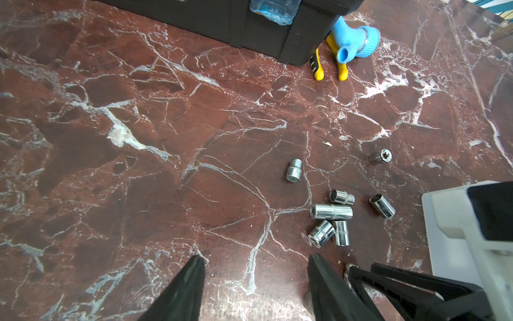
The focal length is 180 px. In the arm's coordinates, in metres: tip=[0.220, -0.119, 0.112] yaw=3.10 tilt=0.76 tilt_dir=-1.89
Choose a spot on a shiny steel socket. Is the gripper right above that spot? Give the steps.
Shiny steel socket: pixel (380, 203)
Where the gripper would land: (230, 235)
Gap right in the picture ≈ 0.184 m
Gap up in the picture ≈ 0.033 m
Picture right, in the arm's axes = (cos(yaw), sin(yaw)) = (cos(3.10), sin(3.10)) = (-0.999, 0.042)
Picture up, in the arm's axes = (-sin(yaw), cos(yaw)) = (-0.042, -0.999)
Move = gap right * picture right + gap up * picture up = 0.184 * (-0.999, 0.042) + 0.033 * (-0.042, -0.999) = (-0.185, -0.025) m
Goal = tip + move = (0.220, -0.119) + (-0.185, -0.025) = (0.035, -0.144) m
Length of the move = sqrt((-0.185)^2 + (-0.025)^2) = 0.187 m
Lined up (within 0.02 m)? 0.187 >= 0.02, so no
